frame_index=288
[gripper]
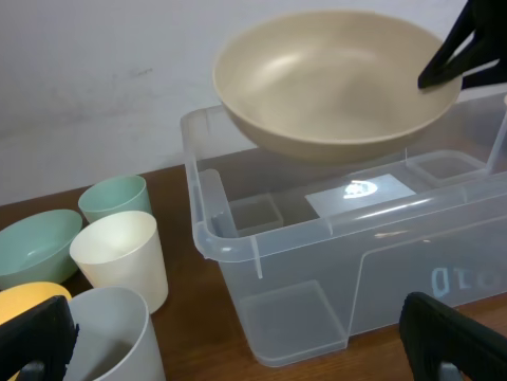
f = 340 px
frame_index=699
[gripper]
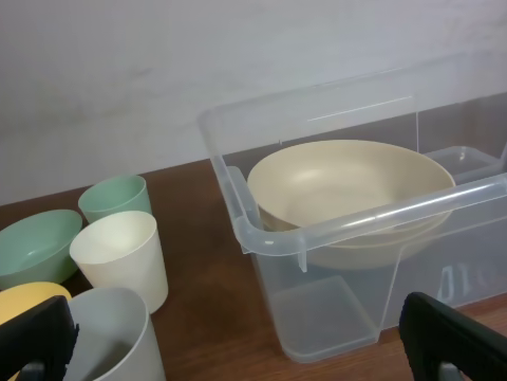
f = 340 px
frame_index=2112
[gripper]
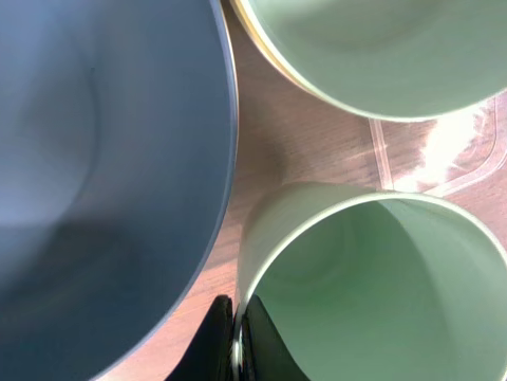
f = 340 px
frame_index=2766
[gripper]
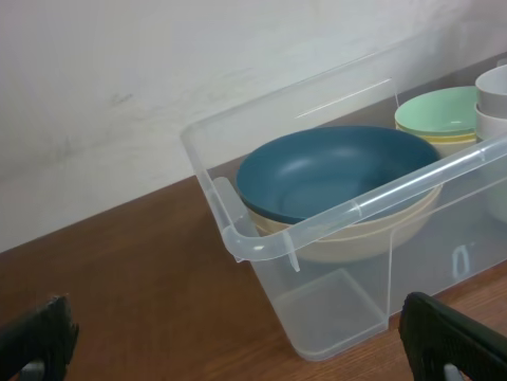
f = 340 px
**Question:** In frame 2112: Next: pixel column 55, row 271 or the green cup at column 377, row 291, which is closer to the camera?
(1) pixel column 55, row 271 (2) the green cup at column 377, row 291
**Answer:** (1)

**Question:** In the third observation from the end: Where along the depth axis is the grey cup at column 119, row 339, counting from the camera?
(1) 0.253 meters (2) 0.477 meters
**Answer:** (1)

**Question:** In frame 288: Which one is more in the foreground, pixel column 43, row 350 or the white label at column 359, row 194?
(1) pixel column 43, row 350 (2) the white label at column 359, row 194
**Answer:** (1)

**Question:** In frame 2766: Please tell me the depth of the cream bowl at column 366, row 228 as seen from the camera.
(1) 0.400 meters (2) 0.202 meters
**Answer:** (2)

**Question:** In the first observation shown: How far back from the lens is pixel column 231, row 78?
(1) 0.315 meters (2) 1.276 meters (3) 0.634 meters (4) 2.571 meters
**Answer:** (1)

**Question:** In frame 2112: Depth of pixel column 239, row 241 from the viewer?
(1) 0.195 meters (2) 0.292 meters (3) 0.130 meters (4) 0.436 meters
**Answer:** (1)

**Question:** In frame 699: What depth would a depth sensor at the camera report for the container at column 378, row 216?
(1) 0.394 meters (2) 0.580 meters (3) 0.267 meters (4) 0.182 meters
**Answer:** (4)

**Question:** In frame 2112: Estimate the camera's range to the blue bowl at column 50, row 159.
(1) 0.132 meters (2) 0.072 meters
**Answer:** (1)

